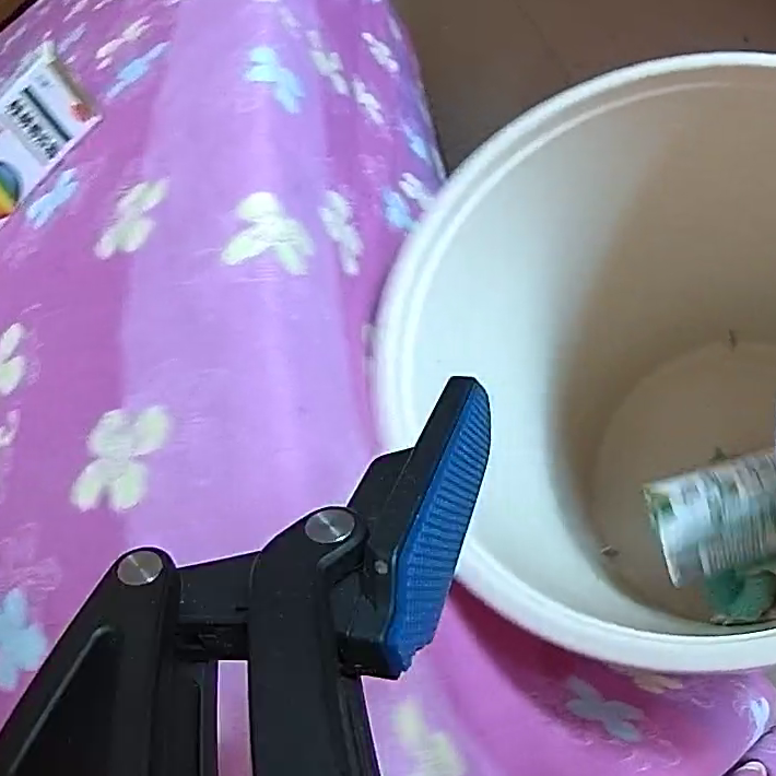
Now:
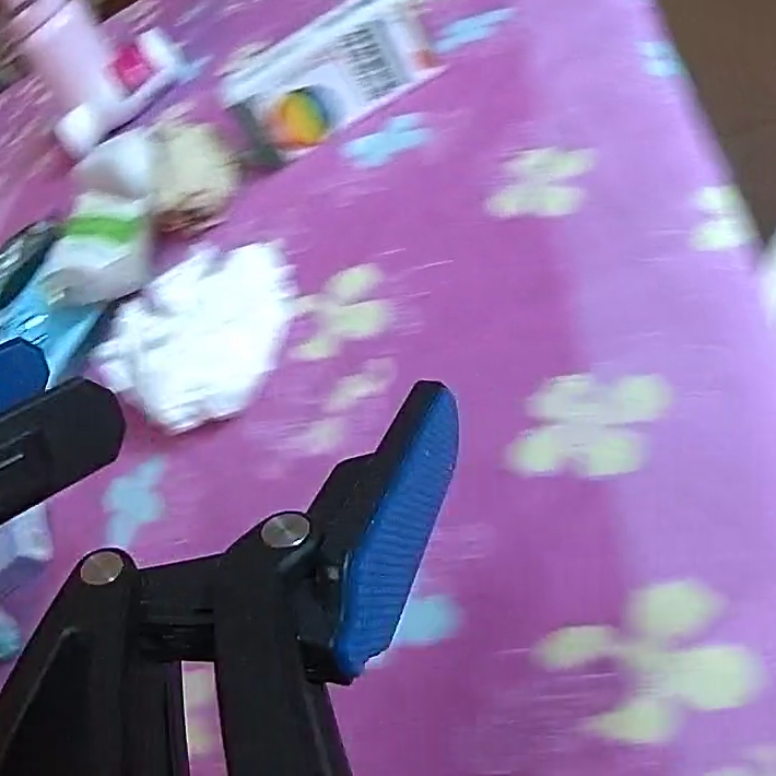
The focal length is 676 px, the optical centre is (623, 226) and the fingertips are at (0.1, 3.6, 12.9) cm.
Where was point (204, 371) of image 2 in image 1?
out of view
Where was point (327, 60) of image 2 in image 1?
[0, 132]
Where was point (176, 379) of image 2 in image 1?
out of view
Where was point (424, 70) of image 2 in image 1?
[85, 122]
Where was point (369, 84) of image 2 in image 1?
[43, 146]
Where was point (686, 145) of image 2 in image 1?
[254, 153]
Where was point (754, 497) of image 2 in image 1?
[227, 528]
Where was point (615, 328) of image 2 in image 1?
[145, 359]
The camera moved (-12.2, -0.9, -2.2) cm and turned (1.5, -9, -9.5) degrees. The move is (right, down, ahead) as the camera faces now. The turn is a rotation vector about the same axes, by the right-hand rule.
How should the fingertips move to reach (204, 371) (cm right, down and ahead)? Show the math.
Same point in image 1: out of view, so can't triangulate
Estimated depth ~ 20.7 cm
Right of the camera ~ -15.2 cm
Down from the camera ~ 5.3 cm
Offset = (right, down, depth) - fingertips = (-15.2, 5.3, 20.7) - (0.1, 3.6, 12.9) = (-15.3, 1.7, 7.8) cm
If I closed now, would that point be between the fingertips? no
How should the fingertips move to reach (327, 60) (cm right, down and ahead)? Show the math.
Same point in image 1: (0, 132)
Lens distortion: too large to triangulate
Estimated depth ~ 30.1 cm
Right of the camera ~ -14.5 cm
Down from the camera ~ -8.1 cm
Offset = (right, down, depth) - fingertips = (-14.5, -8.1, 30.1) - (0.1, 3.6, 12.9) = (-14.6, -11.7, 17.2) cm
If I closed now, would that point be between the fingertips? no
